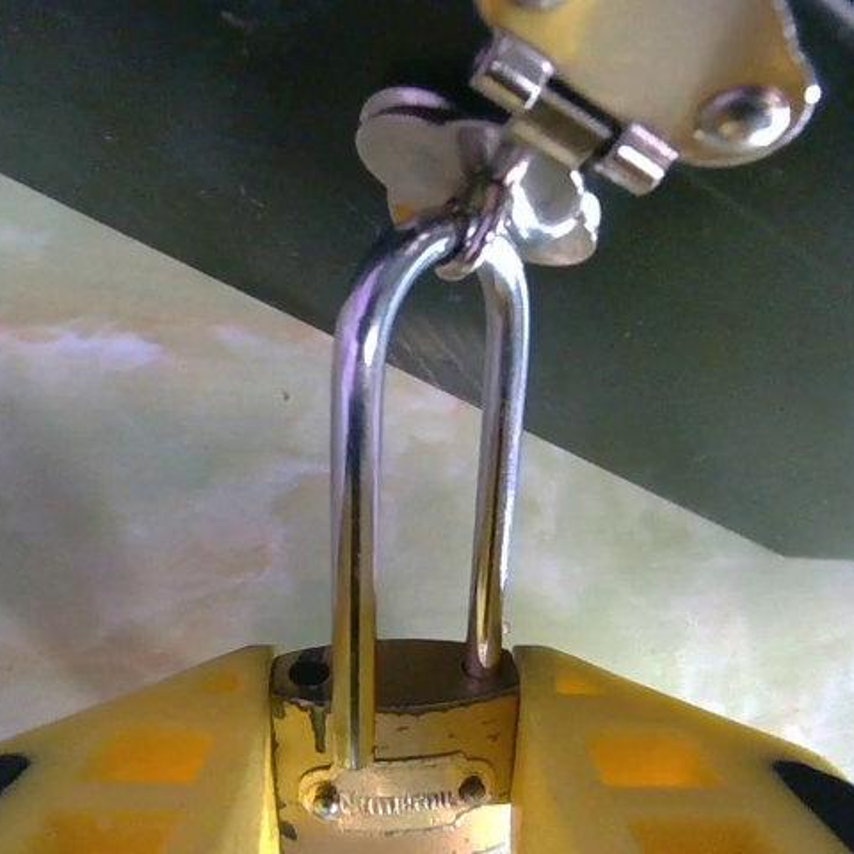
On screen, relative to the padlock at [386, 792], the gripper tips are higher.
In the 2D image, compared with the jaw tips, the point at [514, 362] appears higher.
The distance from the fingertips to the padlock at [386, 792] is 22 mm.
